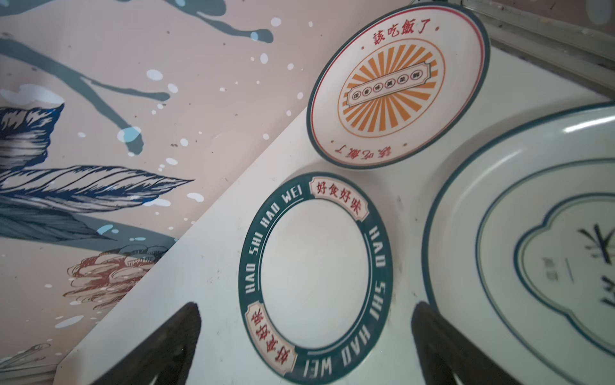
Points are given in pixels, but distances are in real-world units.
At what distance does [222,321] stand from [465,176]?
30.4cm

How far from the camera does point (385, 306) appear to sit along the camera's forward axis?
6.20 inches

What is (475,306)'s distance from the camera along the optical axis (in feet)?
0.452

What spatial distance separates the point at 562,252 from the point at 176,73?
0.364 m

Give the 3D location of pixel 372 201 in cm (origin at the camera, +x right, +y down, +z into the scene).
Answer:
(5.8, 1.0, 19.0)

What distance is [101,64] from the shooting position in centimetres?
22.5

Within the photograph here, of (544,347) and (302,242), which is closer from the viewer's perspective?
(544,347)

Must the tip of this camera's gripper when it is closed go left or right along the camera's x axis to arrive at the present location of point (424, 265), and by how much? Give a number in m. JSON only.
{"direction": "right", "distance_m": 0.084}

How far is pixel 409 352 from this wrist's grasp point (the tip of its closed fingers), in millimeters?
115

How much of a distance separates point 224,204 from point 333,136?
21.4 centimetres

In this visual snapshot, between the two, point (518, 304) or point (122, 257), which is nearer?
point (518, 304)

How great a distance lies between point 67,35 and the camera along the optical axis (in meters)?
0.203

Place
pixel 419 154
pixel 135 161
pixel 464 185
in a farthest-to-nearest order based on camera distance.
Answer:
pixel 135 161
pixel 419 154
pixel 464 185

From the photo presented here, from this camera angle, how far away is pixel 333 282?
7.90 inches

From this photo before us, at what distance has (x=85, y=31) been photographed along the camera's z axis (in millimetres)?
205

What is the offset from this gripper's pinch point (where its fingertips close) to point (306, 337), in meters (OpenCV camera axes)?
(0.001, 0.078, 0.107)

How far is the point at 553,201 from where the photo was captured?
13.2 cm

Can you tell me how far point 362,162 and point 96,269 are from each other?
54.2 cm

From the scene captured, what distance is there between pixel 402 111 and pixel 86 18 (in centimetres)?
30.8

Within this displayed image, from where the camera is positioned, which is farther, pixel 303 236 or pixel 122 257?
pixel 122 257

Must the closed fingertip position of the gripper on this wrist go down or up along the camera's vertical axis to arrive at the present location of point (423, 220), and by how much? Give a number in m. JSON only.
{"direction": "up", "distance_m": 0.026}

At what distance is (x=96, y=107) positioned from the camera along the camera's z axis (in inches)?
9.82

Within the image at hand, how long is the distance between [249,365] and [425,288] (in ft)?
0.667

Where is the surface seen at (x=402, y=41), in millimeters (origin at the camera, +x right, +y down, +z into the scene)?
(105, -151, 235)

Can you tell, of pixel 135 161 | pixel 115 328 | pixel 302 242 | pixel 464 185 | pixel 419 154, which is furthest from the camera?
pixel 115 328

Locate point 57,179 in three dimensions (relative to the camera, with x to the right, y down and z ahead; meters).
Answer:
(-0.334, -0.013, 0.289)

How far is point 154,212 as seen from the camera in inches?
14.85
